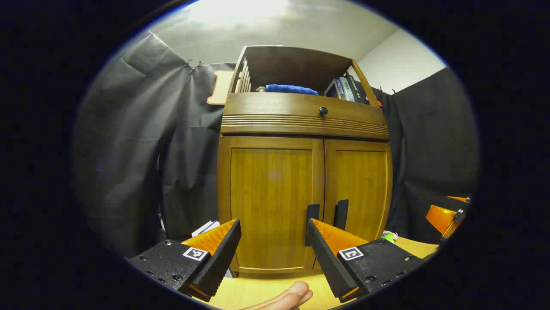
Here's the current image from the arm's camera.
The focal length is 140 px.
Please tell me the depth of the shoe cabinet at (303, 125) as seen from the camera. Use m. Use a full sentence.
The picture puts the shoe cabinet at (303, 125) at a depth of 0.350 m.
What depth does the camera see pixel (307, 95) at? Use m. Use a full sentence.
In this image, the depth of pixel (307, 95) is roughly 0.372 m.
is pixel (238, 251) closer than 0.2 m to the camera
No
Guess how far pixel (374, 162) is from the lens. Use m. Use a full sentence.
The distance from the camera to pixel (374, 162) is 0.350 m.
Would pixel (384, 121) be farther from the viewpoint than pixel (286, 57)?
No
